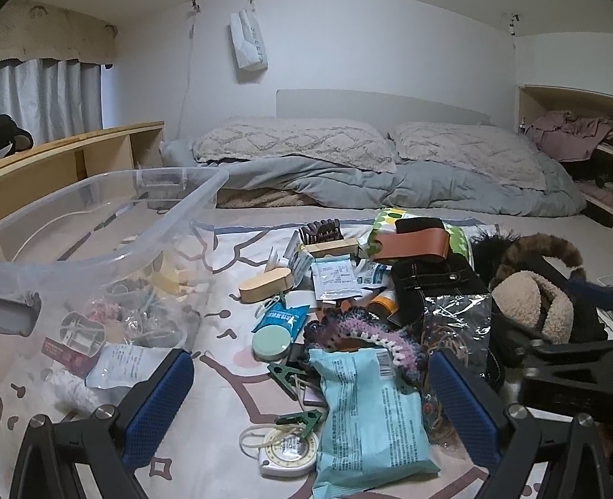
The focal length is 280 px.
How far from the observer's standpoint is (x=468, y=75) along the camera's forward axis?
1106mm

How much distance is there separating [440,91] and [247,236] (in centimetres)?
125.7

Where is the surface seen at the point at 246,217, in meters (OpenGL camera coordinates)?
(-0.171, 0.092, -0.798)

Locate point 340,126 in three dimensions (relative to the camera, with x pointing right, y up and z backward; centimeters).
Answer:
(11.7, 43.0, -92.1)

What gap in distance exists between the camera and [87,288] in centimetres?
12.6

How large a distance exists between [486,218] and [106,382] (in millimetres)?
1001

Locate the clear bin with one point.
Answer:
[82,232]

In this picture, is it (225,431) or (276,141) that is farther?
(276,141)

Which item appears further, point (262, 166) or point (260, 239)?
point (262, 166)

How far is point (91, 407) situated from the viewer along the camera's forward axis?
197 mm

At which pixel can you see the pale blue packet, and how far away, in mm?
(368,420), 202 mm

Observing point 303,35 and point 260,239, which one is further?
point 303,35

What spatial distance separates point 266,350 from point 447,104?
1.442 m

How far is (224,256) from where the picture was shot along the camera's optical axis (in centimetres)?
54.7

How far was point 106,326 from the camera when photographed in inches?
9.83

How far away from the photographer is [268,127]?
0.930 meters

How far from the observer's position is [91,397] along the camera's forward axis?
0.653ft

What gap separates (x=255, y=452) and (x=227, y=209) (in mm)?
776

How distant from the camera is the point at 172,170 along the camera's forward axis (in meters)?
0.443
